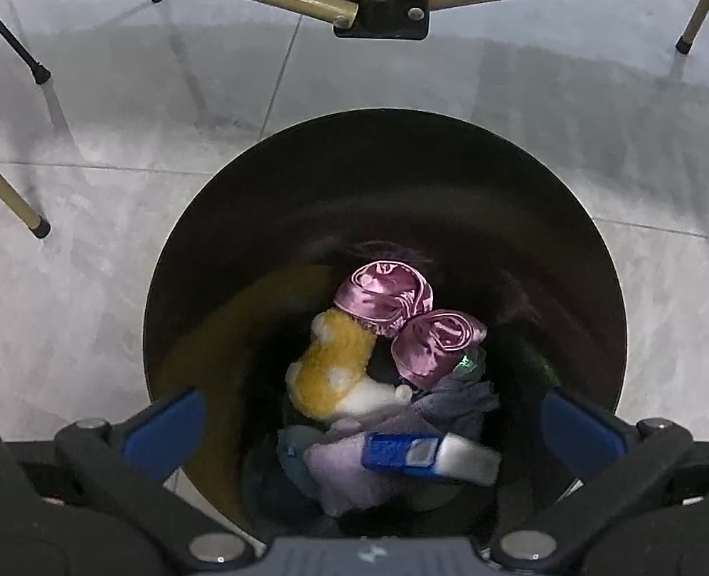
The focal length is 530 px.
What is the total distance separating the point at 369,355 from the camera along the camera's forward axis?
455 millimetres

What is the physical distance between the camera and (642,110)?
0.589 m

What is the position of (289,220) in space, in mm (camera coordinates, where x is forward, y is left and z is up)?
(324, 40, 41)

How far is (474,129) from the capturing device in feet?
0.826

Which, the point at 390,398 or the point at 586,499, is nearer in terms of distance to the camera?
the point at 586,499

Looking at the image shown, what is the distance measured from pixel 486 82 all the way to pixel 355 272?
35.3cm

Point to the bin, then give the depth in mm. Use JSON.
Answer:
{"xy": [208, 242], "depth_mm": 266}

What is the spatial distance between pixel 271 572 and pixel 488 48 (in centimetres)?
69.9

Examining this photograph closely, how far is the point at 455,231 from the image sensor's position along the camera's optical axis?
352mm

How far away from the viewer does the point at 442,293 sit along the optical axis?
1.412 feet

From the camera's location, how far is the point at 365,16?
0.238m

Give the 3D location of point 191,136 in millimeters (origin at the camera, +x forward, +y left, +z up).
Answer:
(601, 198, 181)

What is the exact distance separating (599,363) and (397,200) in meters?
0.166

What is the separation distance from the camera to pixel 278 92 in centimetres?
61.8

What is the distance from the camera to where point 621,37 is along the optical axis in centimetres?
64.0

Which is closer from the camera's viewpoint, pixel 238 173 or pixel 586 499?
pixel 586 499

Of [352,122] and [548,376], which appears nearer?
[352,122]

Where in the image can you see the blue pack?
(427, 455)

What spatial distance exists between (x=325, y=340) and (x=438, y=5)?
0.286m
